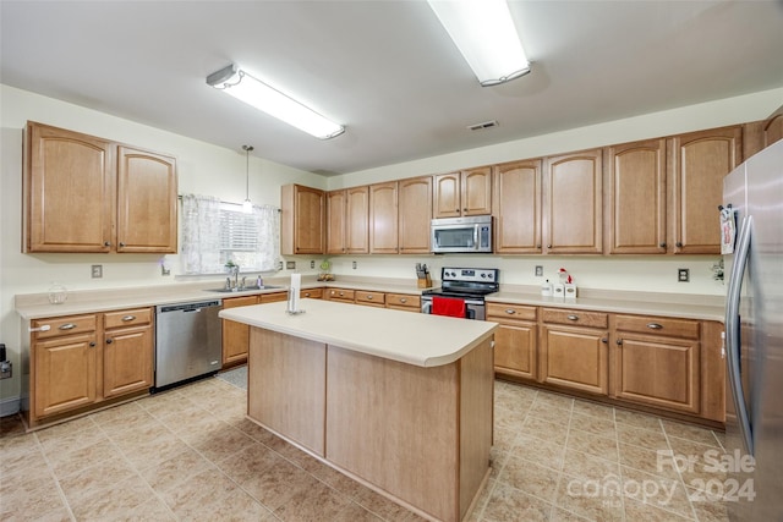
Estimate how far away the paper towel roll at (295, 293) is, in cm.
218.9
